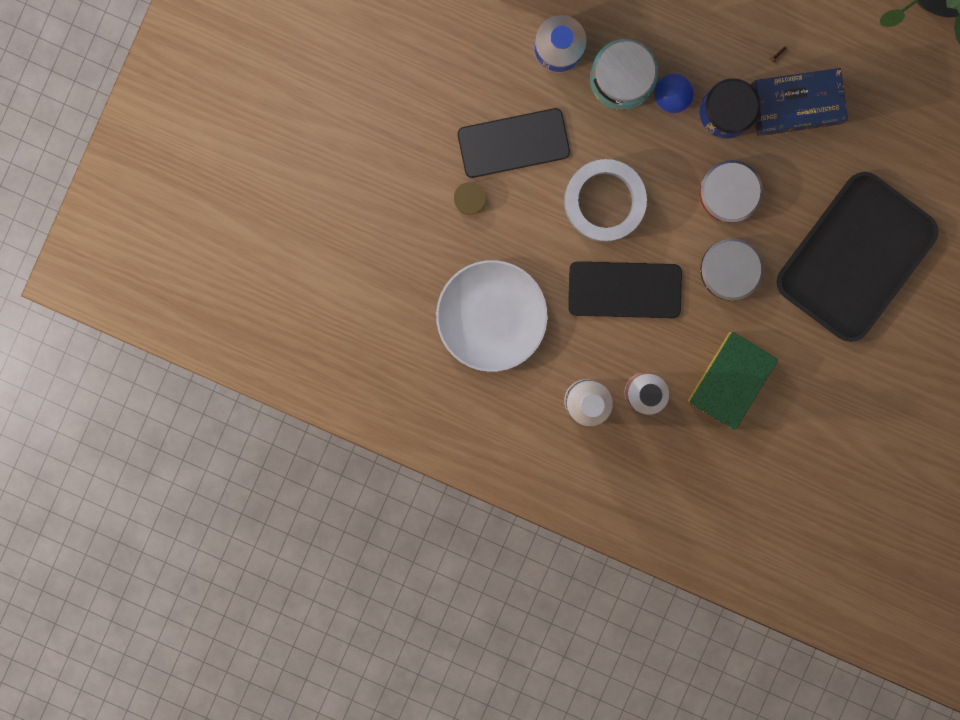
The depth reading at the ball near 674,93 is 3.8 m.
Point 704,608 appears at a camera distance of 4.6 m.
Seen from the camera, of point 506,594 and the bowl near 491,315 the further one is point 506,594.
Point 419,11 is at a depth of 3.9 m.
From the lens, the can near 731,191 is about 3.8 m away.
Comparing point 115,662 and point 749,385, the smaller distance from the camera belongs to point 749,385.
